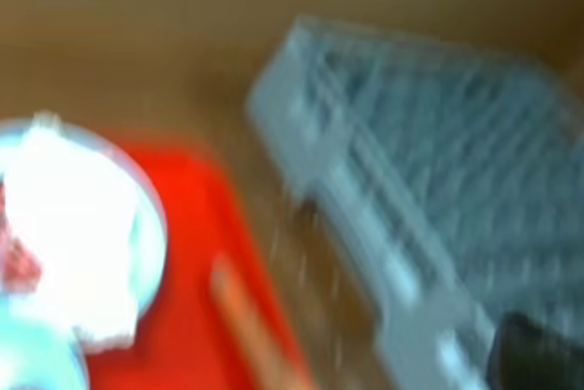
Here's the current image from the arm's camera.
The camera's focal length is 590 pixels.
The arm's lateral step to align the jaws with the lump bowl at (4, 387) is 0.12m to the left.
To line up with the carrot at (256, 335), the gripper must shift right.
The carrot at (256, 335) appears at a camera distance of 0.44m.
The approach depth from the fingertips to the plate at (150, 248) is about 0.31m.
With the gripper as reference, the plate at (150, 248) sits to the left.
In the wrist camera image, the vertical offset of the lump bowl at (4, 387) from the gripper's pointing line is 0.22m down.
